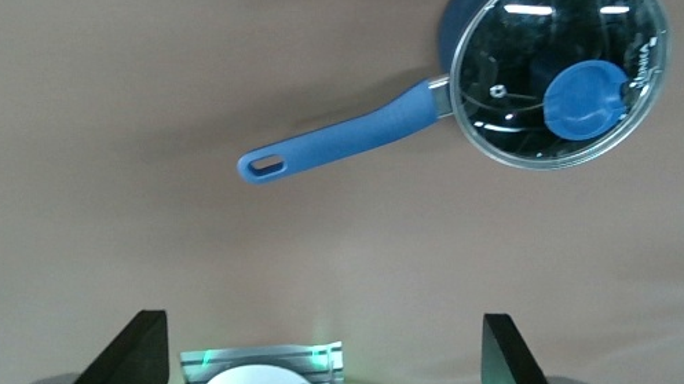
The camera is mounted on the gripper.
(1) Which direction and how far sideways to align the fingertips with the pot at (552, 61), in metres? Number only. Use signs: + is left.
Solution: -0.153
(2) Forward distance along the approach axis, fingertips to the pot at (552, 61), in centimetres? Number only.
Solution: 24.2
